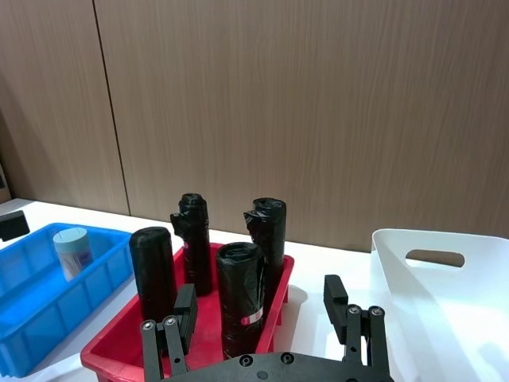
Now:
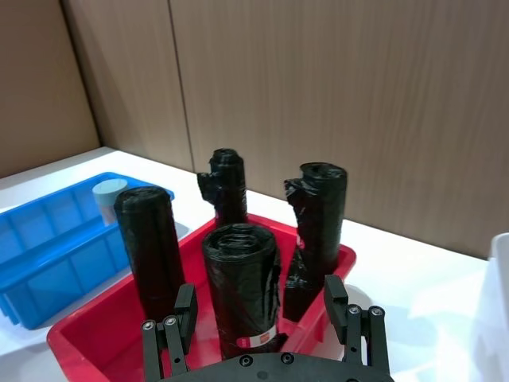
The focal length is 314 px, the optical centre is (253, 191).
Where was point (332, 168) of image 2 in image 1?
[274, 201]
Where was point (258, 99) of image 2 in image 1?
[194, 149]
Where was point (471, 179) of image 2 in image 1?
[353, 200]
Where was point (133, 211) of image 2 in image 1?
[147, 245]
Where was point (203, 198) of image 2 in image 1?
[175, 233]
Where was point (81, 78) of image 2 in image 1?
out of view
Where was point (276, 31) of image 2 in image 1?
[208, 99]
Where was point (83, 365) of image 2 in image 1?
[125, 368]
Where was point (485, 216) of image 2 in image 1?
[364, 223]
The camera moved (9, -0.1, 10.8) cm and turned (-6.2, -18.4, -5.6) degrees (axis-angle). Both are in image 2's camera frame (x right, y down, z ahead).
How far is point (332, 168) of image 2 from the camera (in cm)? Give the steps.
Same point in image 1: (274, 201)
Lens distortion: small
With the camera's turn undone = (274, 201) rotated by (6.2, 18.4, 5.6) degrees = (382, 174)
Parallax in x = 382 − 332 = 50 px
Pixels from centre = 382 − 253 = 129 px
Depth = (focal length × move right − pixels from centre × move ahead) / parallax = (314 × 9 − 129 × 10.8) / 50 = (2826 − 1393.2) / 50 = 1432.8 / 50 = 28.7 cm
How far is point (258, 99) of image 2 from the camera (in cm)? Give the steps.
Same point in image 1: (194, 149)
Lens distortion: small
With the camera's turn undone = (194, 149) rotated by (6.2, 18.4, 5.6) degrees = (302, 113)
Parallax in x = 302 − 258 = 44 px
Pixels from centre = 302 − 253 = 49 px
Depth = (focal length × move right − pixels from centre × move ahead) / parallax = (314 × 9 − 49 × 10.8) / 44 = (2826 − 529.2) / 44 = 2296.8 / 44 = 52.2 cm
